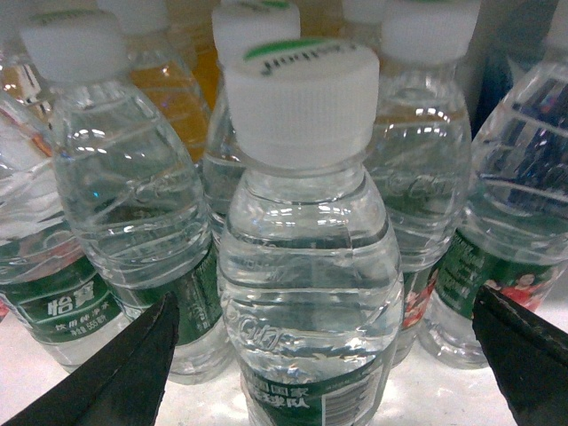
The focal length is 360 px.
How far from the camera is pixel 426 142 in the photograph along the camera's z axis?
0.486 ft

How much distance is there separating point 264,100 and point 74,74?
10.5 centimetres

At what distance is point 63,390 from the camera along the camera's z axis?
0.07 metres

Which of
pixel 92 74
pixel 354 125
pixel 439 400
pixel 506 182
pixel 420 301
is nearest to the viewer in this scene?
pixel 354 125

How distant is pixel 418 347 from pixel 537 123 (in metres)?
0.18

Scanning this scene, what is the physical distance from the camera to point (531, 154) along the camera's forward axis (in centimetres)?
15.5

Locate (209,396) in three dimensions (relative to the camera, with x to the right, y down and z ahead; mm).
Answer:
(-56, 122, 246)

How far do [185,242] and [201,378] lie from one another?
12.6 cm

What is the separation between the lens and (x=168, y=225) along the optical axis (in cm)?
16.8

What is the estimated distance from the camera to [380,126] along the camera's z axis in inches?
5.81

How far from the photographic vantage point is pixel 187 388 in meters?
0.25

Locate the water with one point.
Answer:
(306, 267)

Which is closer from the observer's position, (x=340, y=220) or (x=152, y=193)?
(x=340, y=220)

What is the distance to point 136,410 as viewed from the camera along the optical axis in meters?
0.08

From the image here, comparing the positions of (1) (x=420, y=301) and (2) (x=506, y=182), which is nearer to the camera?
(2) (x=506, y=182)

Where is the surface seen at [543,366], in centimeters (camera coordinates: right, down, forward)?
(5.4, 3.1, 7.5)

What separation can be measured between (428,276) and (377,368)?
0.272ft

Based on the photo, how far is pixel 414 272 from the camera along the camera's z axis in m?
0.18
